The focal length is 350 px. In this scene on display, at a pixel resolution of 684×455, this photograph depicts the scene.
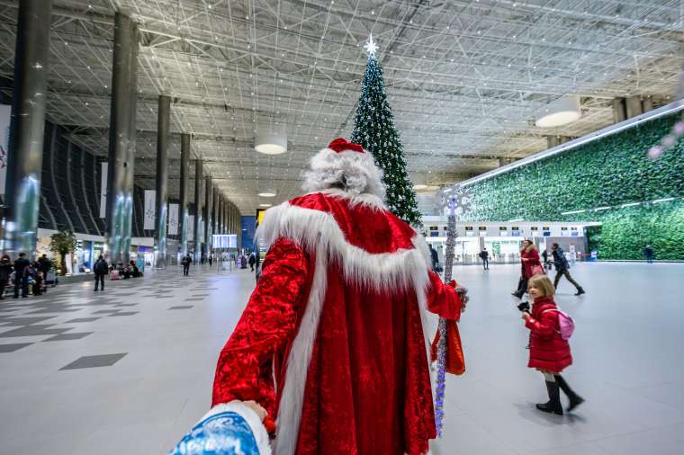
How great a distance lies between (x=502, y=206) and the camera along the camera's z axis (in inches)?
1340

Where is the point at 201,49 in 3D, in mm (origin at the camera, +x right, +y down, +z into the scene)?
(-6738, -8504, 16516)

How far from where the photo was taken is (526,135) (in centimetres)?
2967

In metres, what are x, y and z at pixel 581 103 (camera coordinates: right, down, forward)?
(16.23, -8.37, 23.36)

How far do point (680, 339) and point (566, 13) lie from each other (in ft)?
49.1

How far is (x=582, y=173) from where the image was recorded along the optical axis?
82.6 feet

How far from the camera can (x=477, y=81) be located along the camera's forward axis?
19.9m

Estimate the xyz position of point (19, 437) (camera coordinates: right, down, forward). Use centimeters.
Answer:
(-208, 135, 222)

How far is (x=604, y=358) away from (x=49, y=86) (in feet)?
91.1

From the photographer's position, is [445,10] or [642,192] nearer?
[445,10]

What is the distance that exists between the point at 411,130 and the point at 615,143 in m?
13.4

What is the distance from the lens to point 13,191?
10.2 meters

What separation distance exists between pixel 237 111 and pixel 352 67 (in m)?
9.60

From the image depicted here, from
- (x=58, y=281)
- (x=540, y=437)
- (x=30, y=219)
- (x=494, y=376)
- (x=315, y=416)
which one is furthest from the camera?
(x=58, y=281)

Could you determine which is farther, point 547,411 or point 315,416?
point 547,411

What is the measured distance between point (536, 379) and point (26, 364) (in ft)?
16.9

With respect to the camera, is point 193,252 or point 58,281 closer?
point 58,281

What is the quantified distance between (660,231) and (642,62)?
10.8m

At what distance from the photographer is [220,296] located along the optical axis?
9531 millimetres

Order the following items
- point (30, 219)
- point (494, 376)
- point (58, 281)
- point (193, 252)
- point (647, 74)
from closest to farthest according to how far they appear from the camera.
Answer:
point (494, 376), point (30, 219), point (58, 281), point (647, 74), point (193, 252)

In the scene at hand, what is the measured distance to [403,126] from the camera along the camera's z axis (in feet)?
87.2

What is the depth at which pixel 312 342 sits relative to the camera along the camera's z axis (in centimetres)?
105

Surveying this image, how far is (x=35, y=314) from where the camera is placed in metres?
6.98
